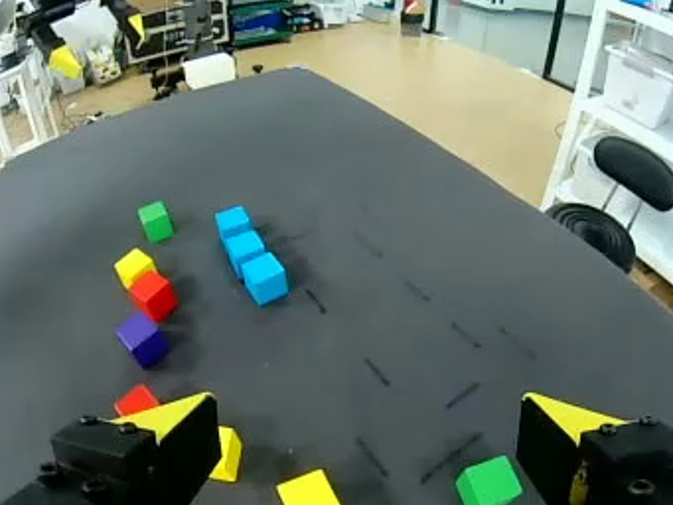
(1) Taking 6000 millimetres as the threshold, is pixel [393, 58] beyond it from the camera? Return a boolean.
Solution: false
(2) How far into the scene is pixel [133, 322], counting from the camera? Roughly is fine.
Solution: 316 millimetres
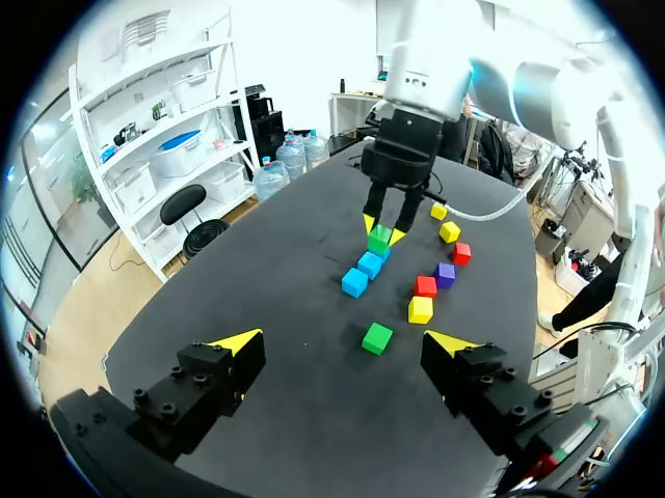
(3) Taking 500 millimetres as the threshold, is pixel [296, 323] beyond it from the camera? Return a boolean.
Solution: false
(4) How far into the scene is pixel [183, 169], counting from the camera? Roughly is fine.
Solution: 1051 millimetres
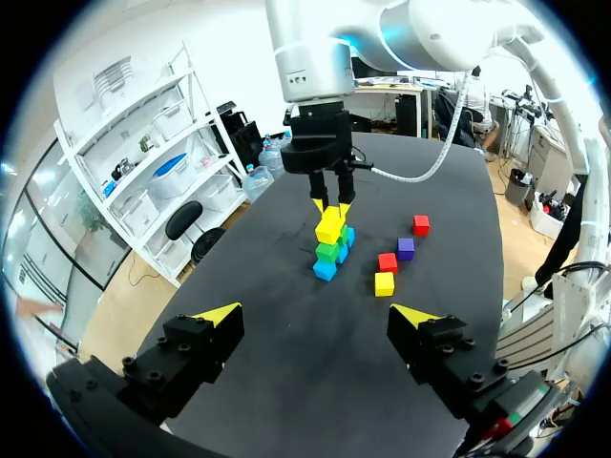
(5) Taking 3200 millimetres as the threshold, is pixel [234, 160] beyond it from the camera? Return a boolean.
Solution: false
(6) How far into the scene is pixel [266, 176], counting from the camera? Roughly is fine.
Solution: 1565 millimetres
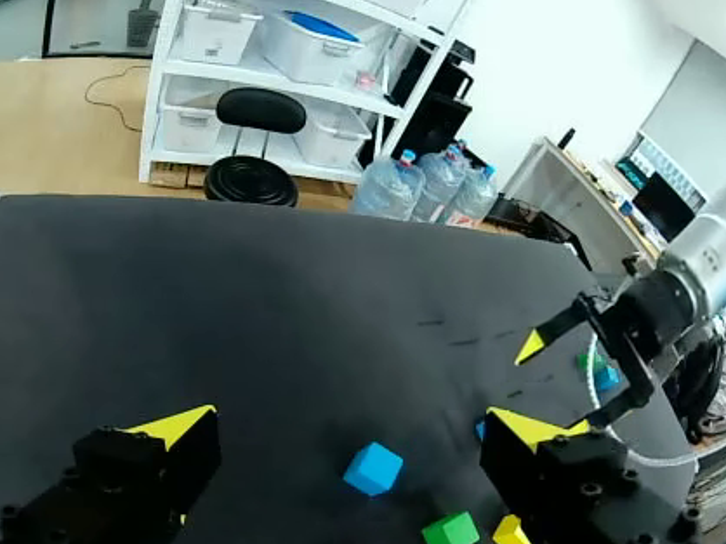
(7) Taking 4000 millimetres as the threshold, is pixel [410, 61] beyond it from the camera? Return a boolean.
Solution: false
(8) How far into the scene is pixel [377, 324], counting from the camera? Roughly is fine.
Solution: 388 millimetres
